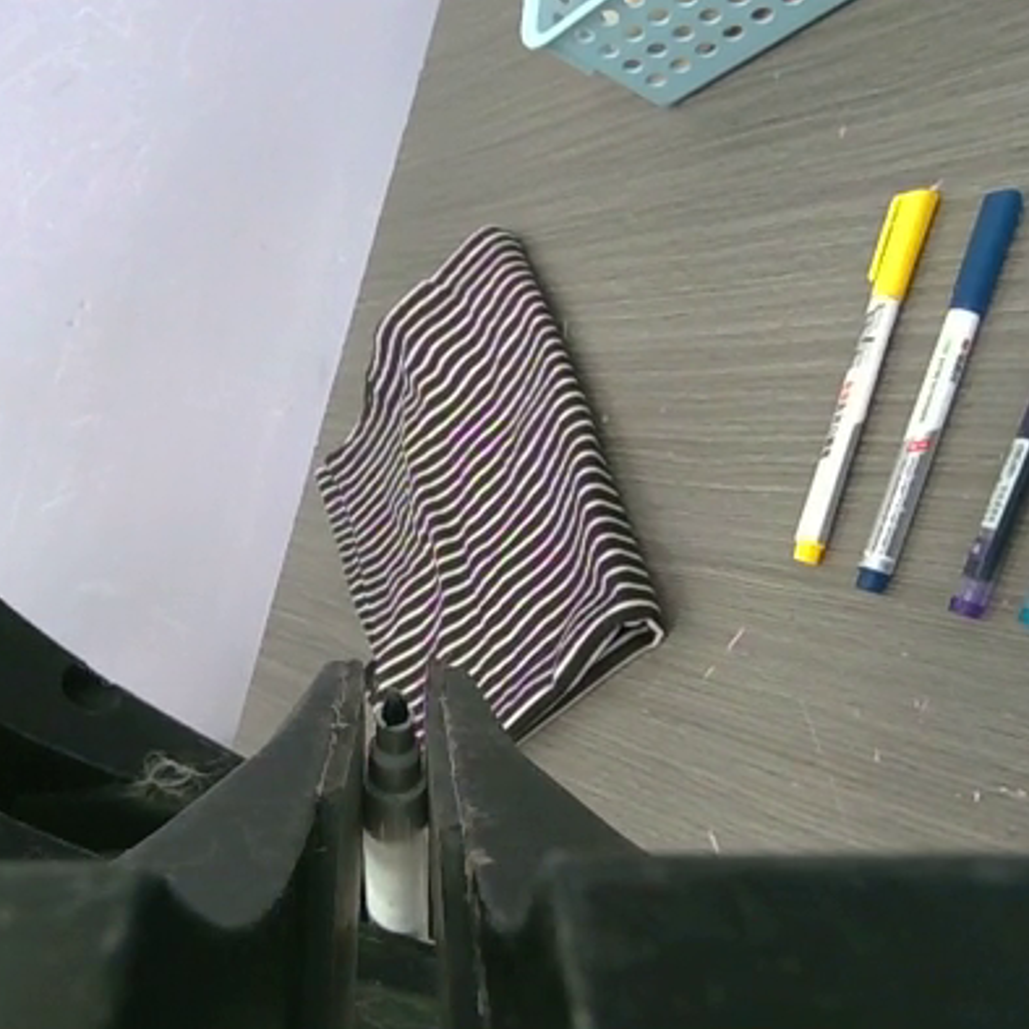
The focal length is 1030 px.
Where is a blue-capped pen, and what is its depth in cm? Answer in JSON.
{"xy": [1001, 207], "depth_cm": 33.9}
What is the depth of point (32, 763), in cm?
15.4
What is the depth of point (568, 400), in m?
0.489
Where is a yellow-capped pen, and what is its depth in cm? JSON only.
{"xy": [915, 207], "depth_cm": 36.5}
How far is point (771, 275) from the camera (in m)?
0.426
